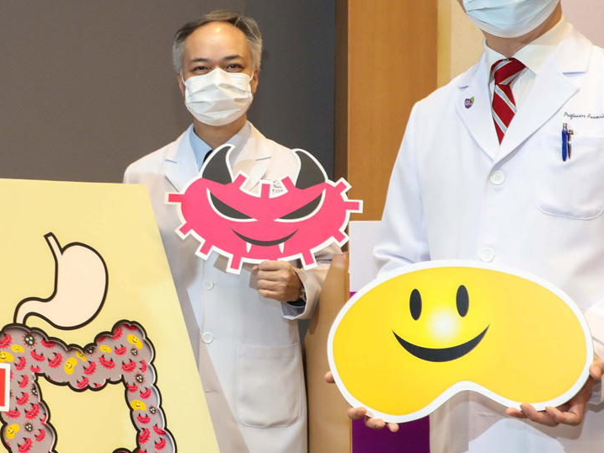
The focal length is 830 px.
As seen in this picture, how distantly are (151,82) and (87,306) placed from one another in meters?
1.87

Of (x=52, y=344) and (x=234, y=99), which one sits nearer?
(x=52, y=344)

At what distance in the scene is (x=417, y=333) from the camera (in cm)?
163

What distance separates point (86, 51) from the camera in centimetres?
341

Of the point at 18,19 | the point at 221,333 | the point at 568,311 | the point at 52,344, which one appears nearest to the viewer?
the point at 568,311

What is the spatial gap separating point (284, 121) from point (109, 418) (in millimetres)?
2220

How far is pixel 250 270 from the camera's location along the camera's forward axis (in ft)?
7.67

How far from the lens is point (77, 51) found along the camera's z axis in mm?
3389

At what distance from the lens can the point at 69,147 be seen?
341cm

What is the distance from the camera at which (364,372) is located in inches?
64.3

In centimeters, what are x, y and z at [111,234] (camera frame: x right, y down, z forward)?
(-46, 2, 199)

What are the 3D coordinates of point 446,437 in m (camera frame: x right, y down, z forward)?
(0.29, 0.44, 1.82)

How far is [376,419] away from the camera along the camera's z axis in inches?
63.2

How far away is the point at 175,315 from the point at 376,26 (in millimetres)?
1938

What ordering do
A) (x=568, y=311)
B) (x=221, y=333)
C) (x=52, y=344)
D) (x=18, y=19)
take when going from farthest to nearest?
(x=18, y=19) → (x=221, y=333) → (x=52, y=344) → (x=568, y=311)

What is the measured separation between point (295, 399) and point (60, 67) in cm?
179

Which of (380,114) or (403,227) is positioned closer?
(403,227)

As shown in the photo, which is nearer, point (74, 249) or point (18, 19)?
point (74, 249)

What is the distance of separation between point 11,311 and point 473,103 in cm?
111

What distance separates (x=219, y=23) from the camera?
8.27ft

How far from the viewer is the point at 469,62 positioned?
369 cm

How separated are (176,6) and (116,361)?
2124 mm

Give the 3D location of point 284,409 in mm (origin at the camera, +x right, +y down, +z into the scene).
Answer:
(-53, 515, 2381)
